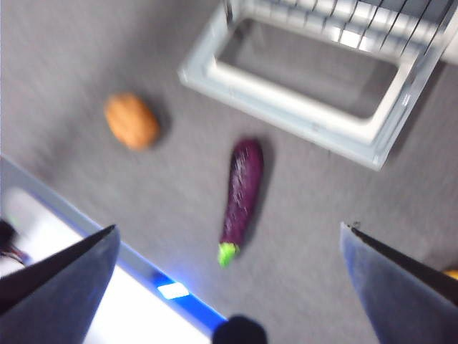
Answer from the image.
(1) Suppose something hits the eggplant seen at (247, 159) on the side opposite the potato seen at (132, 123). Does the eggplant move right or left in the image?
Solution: left
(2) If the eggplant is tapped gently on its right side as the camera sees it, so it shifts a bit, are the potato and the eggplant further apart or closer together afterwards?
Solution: closer together
